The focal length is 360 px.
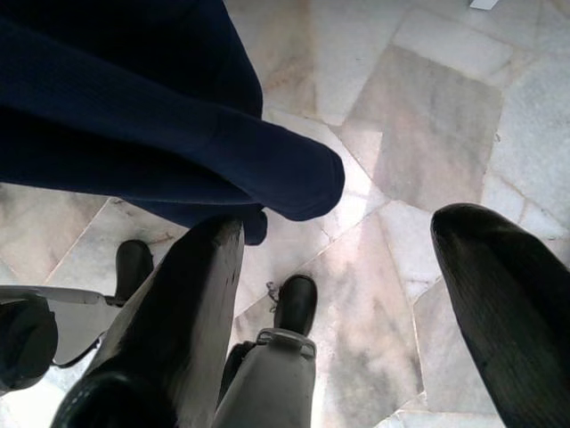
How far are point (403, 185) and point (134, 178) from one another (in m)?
0.595

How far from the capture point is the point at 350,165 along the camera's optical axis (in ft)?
2.163

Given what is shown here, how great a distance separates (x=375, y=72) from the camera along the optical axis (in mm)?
659

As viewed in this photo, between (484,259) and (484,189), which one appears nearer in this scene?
(484,259)

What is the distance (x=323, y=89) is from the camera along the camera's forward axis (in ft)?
2.182

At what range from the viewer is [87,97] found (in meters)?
0.089

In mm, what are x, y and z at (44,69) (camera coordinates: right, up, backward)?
(-55, 32, -82)

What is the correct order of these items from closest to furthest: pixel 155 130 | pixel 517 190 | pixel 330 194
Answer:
pixel 155 130, pixel 330 194, pixel 517 190

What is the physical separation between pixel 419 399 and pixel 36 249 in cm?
76.9

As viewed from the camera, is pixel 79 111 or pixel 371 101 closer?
pixel 79 111

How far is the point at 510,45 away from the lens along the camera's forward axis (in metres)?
0.647

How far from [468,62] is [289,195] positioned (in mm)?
623

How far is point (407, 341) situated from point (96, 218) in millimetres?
617

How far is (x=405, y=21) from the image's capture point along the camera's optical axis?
65.5 centimetres

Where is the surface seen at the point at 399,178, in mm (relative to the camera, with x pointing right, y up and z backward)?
(205, 57, -655)

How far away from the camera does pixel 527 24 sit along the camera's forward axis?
646 mm

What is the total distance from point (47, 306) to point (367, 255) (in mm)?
485

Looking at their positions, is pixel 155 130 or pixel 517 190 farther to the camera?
pixel 517 190

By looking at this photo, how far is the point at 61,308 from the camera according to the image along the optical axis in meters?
0.390

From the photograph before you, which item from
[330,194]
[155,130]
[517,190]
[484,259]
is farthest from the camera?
[517,190]

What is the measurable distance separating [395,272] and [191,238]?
0.616 metres

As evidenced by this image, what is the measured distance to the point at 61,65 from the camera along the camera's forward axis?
84 mm

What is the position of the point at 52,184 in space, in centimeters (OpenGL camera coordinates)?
(-7.2, 0.8, -11.0)
